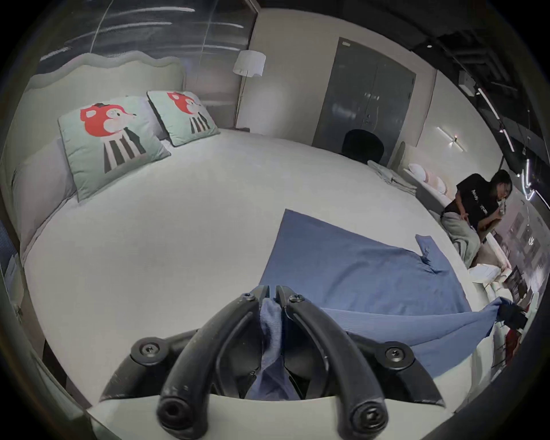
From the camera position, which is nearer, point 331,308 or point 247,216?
point 331,308

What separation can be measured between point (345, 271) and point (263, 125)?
2700 millimetres

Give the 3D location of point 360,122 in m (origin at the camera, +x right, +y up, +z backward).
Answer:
(1.383, 1.590, -2.096)

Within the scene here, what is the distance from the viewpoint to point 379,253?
13.03 inches

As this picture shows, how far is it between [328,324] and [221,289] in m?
0.19

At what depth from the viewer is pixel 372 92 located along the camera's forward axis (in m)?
1.75

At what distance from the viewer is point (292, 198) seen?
0.45 m

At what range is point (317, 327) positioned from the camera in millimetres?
63

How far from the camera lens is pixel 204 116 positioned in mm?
821

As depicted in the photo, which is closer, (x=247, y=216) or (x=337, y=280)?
(x=337, y=280)

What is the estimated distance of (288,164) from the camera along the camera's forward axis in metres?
0.67

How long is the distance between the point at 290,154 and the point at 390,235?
2.041ft

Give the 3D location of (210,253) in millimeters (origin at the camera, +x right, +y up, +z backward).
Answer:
(-109, -57, -259)

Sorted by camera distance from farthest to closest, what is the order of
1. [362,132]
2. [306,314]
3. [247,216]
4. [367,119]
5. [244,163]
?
[367,119]
[362,132]
[244,163]
[247,216]
[306,314]

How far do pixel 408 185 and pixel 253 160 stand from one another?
1041mm

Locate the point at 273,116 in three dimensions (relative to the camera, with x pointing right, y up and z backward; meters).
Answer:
(-0.027, 1.668, -2.271)

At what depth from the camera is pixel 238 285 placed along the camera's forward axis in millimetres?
225

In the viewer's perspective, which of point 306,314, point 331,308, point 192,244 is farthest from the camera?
point 192,244

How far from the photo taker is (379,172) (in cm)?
93.9

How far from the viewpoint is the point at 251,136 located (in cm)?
101.4

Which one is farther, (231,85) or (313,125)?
(313,125)

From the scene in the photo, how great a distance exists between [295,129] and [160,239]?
264.3 centimetres

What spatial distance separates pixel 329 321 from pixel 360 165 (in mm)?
1187
